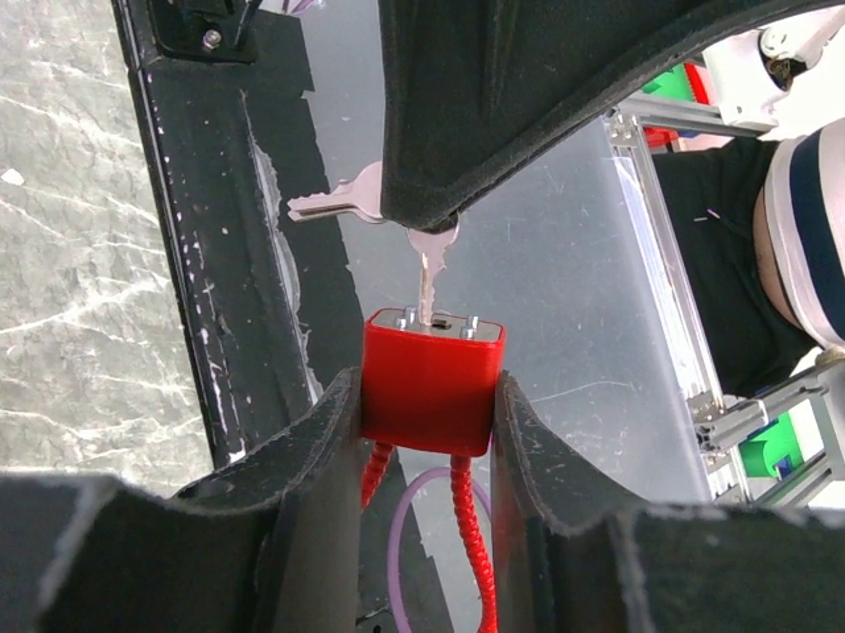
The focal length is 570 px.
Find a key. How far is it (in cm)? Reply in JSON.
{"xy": [355, 197], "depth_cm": 14.2}
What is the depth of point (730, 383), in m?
0.905
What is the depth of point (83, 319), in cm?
33.6
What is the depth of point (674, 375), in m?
0.665
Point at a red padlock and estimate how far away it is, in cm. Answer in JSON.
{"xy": [428, 365], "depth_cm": 13.1}
